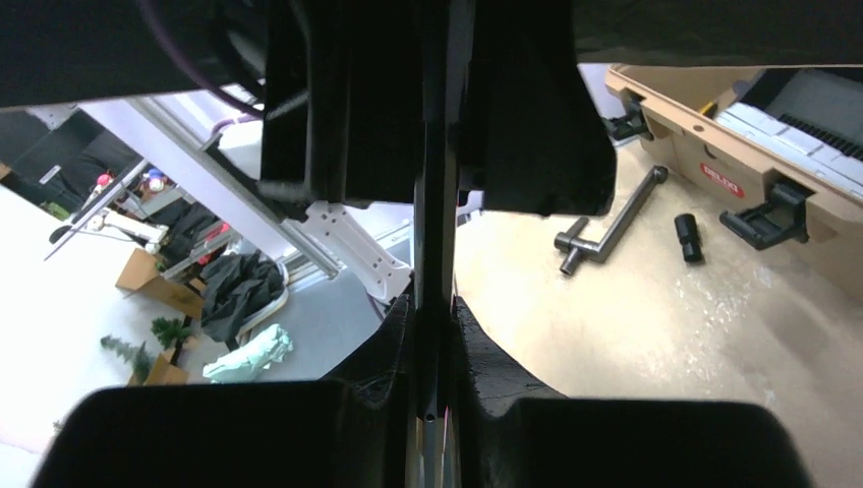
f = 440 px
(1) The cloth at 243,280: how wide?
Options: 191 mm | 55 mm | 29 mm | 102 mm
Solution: 191 mm
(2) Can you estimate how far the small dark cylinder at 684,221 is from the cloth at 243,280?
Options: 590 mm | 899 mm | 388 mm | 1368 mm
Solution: 899 mm
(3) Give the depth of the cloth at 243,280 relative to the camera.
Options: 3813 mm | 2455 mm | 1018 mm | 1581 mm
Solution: 1018 mm
